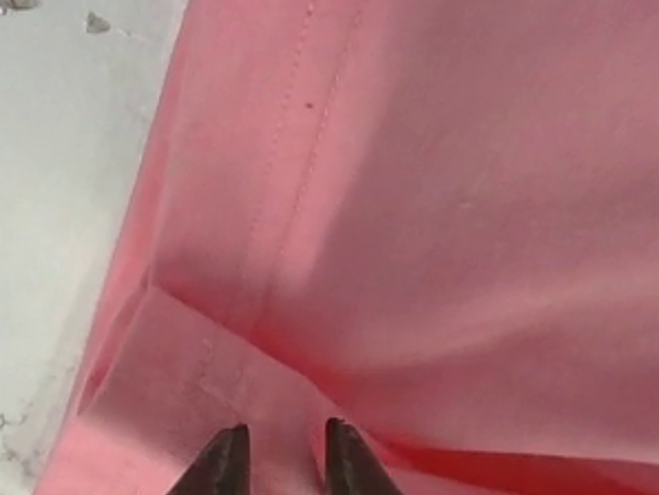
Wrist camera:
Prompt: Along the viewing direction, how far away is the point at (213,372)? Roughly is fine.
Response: 17 centimeters

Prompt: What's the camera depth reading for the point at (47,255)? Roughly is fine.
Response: 18 centimeters

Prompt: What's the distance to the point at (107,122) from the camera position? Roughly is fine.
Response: 16 centimeters

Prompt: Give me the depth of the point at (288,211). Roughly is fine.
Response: 15 centimeters

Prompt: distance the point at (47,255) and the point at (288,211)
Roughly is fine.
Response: 6 centimeters

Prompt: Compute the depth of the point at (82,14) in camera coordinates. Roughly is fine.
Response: 15 centimeters

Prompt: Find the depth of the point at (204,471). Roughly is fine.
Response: 12 centimeters

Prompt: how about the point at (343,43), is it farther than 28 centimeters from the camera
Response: no

